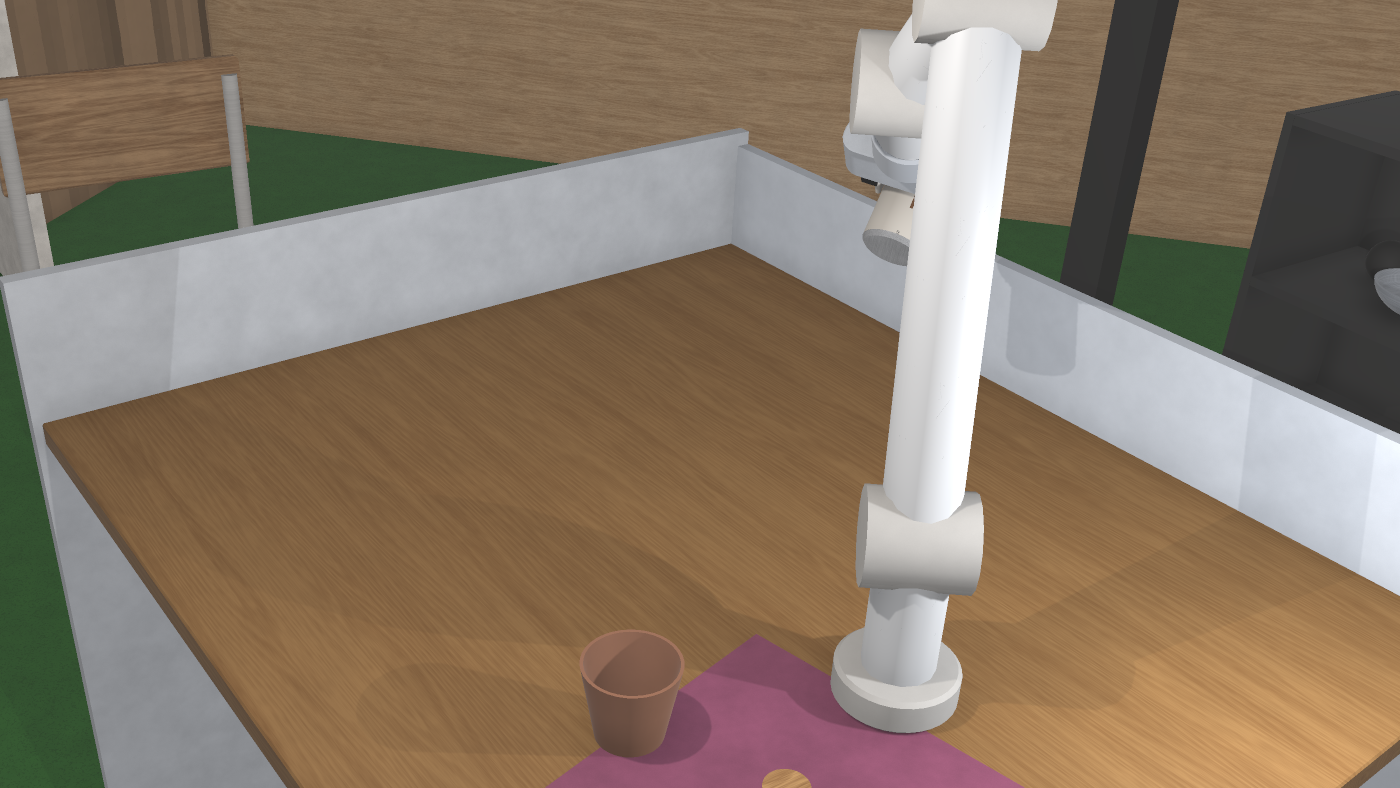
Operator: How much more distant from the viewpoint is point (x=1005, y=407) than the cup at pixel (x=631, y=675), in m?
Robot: 0.5 meters
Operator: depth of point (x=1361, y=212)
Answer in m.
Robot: 2.2 meters
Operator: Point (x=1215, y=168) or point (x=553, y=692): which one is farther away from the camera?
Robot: point (x=1215, y=168)
